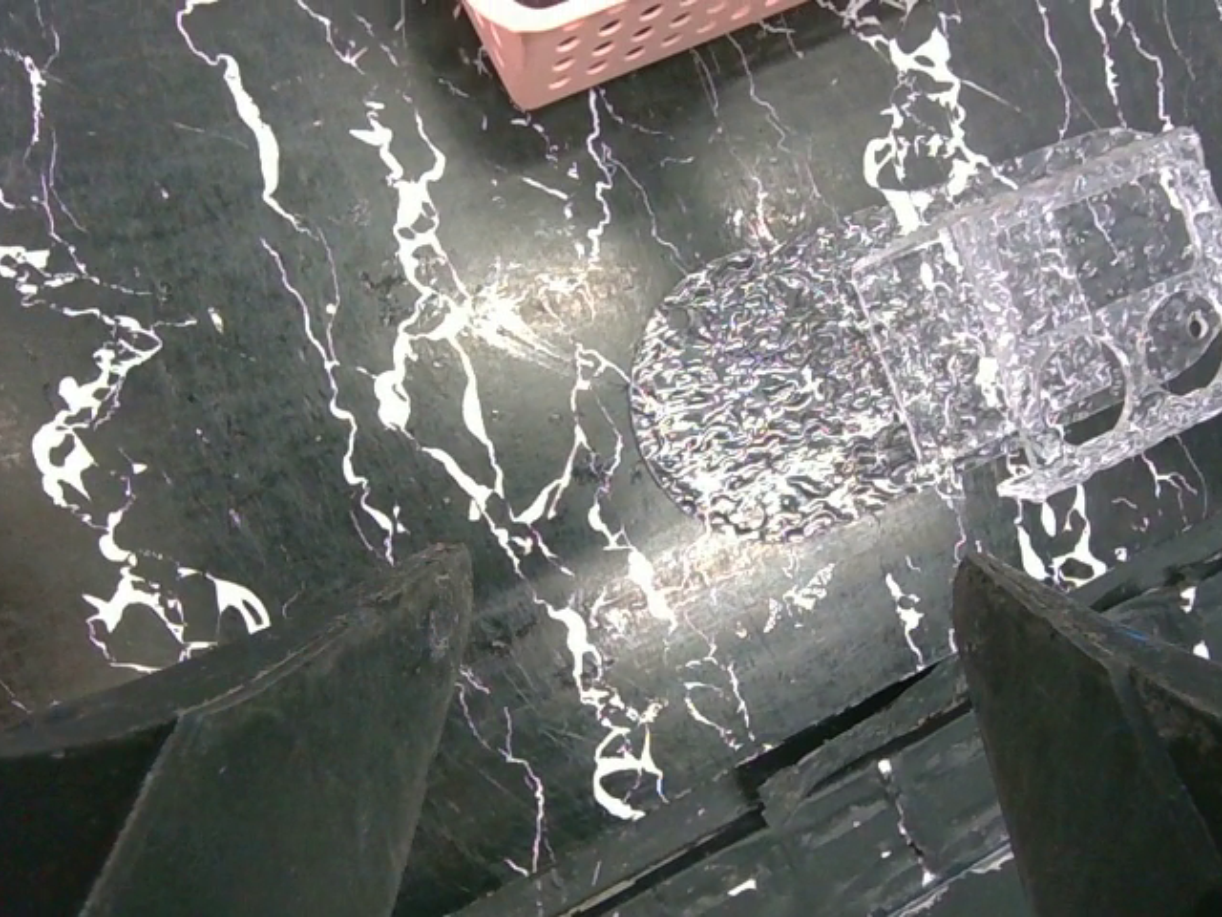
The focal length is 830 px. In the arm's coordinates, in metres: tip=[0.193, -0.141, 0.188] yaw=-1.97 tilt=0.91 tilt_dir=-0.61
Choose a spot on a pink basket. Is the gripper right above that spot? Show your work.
Pink basket: pixel (566, 46)
Spot straight below the gripper: (596, 514)
Error right in the image ≈ -0.017 m
Error up in the image ≈ 0.150 m
Image right, in the arm's axes = (cos(yaw), sin(yaw)) = (cos(-1.97), sin(-1.97)) = (-0.389, -0.921)
Image up, in the arm's axes = (-sin(yaw), cos(yaw)) = (0.921, -0.389)
Move = error right · image right + error up · image up = -0.017 · (-0.389, -0.921) + 0.150 · (0.921, -0.389) = (0.145, -0.043) m
New position = tip + move = (0.193, -0.141) + (0.145, -0.043) = (0.338, -0.184) m
Distance to move = √(0.145² + (-0.043)²) = 0.151 m
Lined up (within 0.02 m)? 0.151 ≥ 0.02, so no
